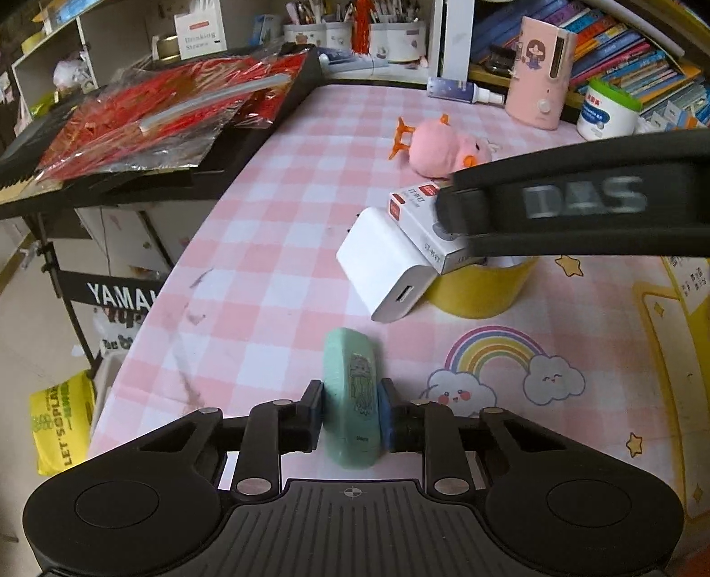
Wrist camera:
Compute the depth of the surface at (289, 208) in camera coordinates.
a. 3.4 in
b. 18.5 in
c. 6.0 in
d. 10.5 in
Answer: d.
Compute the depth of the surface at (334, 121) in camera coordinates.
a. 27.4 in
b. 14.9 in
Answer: b.
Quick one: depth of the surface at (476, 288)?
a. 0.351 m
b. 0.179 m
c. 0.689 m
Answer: b.
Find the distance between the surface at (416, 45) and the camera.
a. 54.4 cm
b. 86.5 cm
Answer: a.
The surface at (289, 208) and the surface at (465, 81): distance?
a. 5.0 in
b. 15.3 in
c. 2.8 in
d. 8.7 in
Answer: b.
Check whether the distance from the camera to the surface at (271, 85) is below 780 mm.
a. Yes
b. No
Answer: a.
